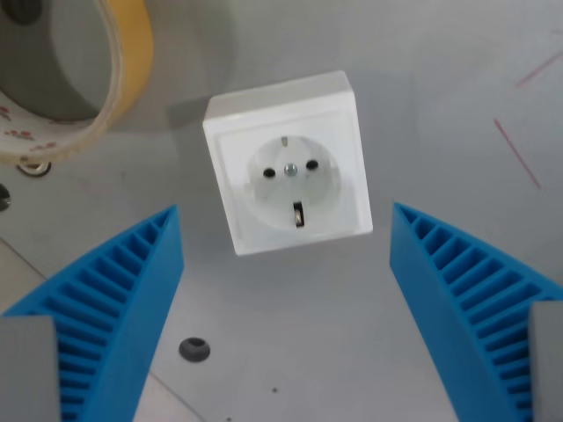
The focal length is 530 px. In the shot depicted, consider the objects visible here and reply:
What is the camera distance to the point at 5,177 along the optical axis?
0.268 metres

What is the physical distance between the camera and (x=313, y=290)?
0.295m

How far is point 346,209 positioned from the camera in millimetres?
223

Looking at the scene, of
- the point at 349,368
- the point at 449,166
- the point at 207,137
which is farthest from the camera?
the point at 349,368

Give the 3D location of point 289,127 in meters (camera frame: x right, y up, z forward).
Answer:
(0.002, 0.035, 0.208)

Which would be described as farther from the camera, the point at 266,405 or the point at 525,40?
the point at 266,405

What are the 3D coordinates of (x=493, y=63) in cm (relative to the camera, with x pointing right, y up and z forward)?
(9.6, 7.0, 24.6)

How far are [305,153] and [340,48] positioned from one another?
54mm

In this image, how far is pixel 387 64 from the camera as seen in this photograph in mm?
246

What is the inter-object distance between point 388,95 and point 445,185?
0.183ft

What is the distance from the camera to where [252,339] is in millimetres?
308

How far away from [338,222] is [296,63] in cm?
7.8

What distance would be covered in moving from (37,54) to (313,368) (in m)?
0.222

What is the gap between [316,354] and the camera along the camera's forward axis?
12.31 inches

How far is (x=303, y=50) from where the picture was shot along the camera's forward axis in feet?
0.799

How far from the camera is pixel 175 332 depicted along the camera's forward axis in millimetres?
306

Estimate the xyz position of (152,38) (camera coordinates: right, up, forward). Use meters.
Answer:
(-0.059, 0.080, 0.240)

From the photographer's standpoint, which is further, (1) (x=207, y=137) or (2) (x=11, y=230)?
(2) (x=11, y=230)

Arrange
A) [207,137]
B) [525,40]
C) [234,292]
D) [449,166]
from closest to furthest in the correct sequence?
[207,137] < [525,40] < [449,166] < [234,292]

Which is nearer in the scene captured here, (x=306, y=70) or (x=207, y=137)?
(x=207, y=137)

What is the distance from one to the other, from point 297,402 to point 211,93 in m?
0.192

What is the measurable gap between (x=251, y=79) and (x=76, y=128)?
0.265ft

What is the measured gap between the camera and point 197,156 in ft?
0.865
